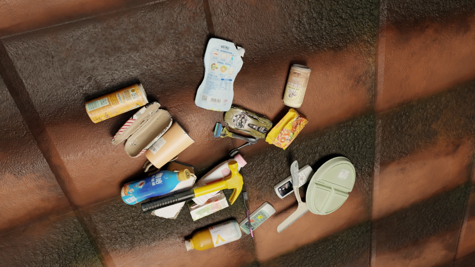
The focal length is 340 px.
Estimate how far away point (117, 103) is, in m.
0.834
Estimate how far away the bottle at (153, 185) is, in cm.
94.7
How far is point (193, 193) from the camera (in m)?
0.974
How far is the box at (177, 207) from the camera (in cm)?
102.3
